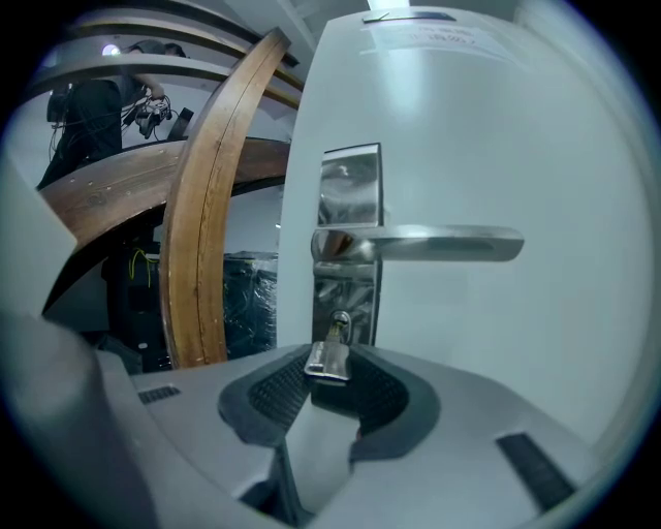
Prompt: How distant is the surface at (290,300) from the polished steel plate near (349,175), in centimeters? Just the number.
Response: 15.6

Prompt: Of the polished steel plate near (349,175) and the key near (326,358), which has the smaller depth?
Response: key

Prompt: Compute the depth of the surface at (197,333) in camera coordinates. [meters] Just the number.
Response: 0.311

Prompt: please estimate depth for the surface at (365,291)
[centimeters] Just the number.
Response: 14.0

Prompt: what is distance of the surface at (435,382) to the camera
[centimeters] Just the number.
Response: 4.8

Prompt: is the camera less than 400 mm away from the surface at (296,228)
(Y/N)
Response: Y

